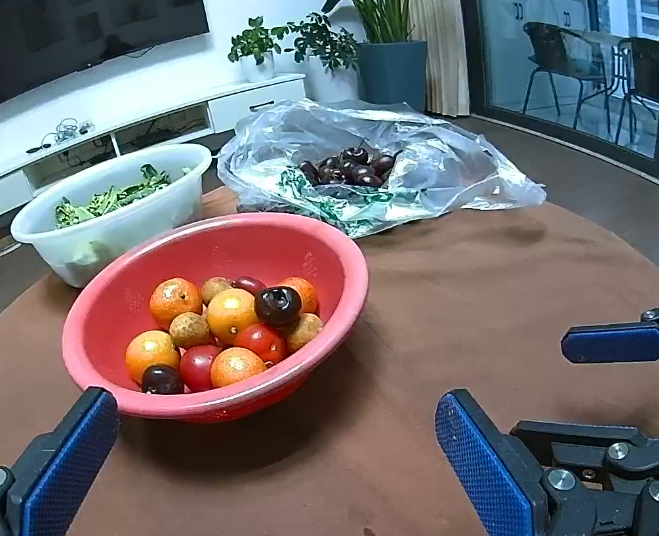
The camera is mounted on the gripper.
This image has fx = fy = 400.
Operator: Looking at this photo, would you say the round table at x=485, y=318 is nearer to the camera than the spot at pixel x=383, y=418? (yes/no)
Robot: no
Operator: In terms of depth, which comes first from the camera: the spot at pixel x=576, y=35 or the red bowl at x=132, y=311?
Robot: red bowl at x=132, y=311
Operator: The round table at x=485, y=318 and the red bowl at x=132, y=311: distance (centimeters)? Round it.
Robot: 25
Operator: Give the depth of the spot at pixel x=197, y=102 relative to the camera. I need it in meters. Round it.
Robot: 1.95
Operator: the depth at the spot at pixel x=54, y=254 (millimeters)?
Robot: 302
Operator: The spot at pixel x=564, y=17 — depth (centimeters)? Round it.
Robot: 203
